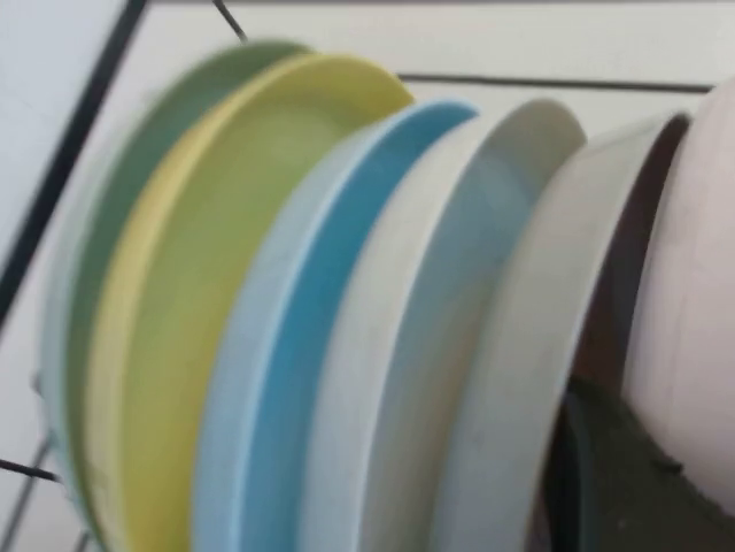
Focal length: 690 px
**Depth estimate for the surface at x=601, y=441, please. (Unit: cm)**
8.8 cm

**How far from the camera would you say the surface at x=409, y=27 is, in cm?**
43.6 cm

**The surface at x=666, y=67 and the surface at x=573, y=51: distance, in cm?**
5.0 cm

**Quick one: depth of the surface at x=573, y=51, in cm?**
37.7 cm

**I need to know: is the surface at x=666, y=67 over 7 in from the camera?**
yes

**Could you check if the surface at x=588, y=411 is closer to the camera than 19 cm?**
yes

